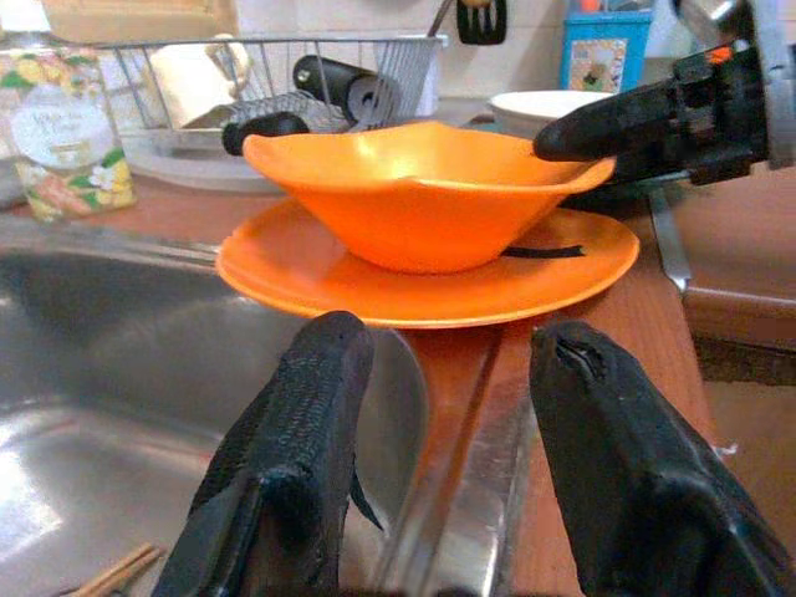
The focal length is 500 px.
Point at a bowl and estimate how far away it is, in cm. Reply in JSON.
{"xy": [424, 198], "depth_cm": 19.0}
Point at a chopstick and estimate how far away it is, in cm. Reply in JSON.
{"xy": [147, 554], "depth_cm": 30.1}
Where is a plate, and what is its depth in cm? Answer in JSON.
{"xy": [282, 258], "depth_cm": 26.1}
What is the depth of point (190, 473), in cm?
34.8
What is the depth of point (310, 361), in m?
0.077
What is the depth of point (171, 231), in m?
0.357
